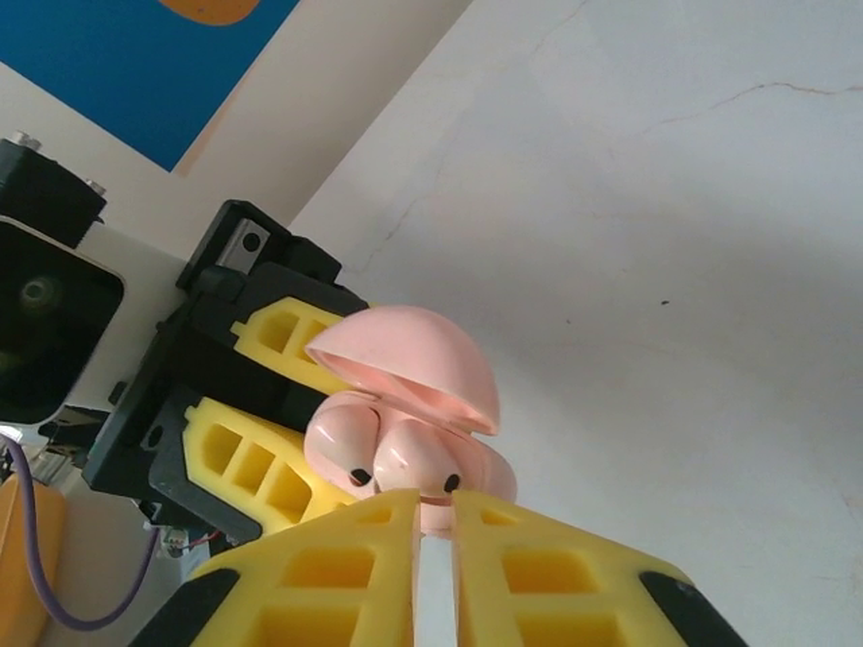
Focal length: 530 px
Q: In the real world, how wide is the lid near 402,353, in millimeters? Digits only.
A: 20
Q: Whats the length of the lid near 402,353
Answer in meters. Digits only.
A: 0.035
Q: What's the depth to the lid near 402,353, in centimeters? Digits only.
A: 9.7
